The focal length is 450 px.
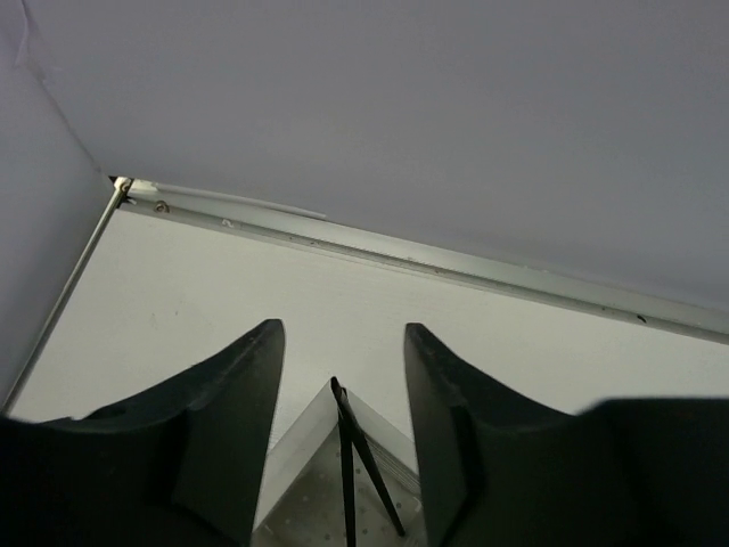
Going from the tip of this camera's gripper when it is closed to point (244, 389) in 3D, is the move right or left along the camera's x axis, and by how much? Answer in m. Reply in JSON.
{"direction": "left", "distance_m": 0.021}

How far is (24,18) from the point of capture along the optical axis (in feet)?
0.901

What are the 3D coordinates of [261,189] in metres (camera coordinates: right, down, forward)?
(-0.090, -0.082, 0.405)

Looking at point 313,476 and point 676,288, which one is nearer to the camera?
point 313,476

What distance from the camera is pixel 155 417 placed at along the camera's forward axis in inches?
2.76

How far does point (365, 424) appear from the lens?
0.693ft

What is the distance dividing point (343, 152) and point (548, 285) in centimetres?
22.4

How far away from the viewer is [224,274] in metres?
0.381

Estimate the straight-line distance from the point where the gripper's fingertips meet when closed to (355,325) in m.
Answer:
0.223

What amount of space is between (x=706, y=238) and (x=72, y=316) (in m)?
0.498

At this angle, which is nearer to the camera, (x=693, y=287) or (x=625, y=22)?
(x=625, y=22)

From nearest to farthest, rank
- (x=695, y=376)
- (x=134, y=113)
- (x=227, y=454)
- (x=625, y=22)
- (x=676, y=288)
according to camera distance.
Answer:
(x=227, y=454), (x=625, y=22), (x=134, y=113), (x=695, y=376), (x=676, y=288)

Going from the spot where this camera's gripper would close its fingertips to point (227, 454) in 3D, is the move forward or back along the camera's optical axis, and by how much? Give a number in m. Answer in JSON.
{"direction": "back", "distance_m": 0.060}

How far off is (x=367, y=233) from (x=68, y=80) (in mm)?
261

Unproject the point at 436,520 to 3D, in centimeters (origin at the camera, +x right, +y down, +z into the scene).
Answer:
(1.6, 5.0, 9.2)

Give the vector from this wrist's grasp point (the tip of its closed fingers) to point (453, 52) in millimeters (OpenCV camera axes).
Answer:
(56, -138, 87)

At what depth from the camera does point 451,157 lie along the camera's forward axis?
31.3 centimetres

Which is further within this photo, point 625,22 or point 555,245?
point 555,245

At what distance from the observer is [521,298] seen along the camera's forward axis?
39.3 cm

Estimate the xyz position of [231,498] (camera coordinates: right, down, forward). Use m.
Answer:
(-0.027, 0.046, 0.094)

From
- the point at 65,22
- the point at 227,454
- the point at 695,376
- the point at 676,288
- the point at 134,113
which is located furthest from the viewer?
the point at 676,288

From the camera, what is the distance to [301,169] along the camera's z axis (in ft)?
1.190

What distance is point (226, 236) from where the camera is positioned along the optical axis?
39.6cm

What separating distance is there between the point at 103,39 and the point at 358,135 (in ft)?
0.566

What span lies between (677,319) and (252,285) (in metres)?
0.383

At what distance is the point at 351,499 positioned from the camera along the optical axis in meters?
0.219

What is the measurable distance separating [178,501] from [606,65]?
0.261 m
